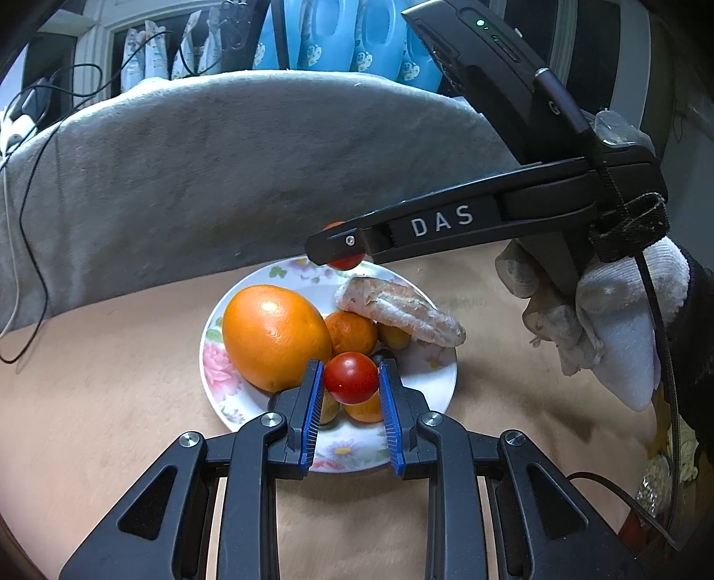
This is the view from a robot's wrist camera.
The estimated depth of the point at (x=451, y=499) from the camera is 0.047 m.
The direct distance between the point at (x=410, y=462) and the point at (x=288, y=90) works out to 0.238 m.
The point at (x=307, y=68) appears at a camera distance of 0.352 m.
When the point at (x=288, y=90) and the point at (x=516, y=437) are compared by camera distance, the farther is the point at (x=288, y=90).
The straight-line distance between the point at (x=307, y=68) and the point at (x=271, y=207) is 0.336 m.
The estimated depth of the point at (x=271, y=207) from the camera is 0.233 m.
A straight line from the point at (x=451, y=499) to the point at (x=160, y=432) would be 0.183 m long.
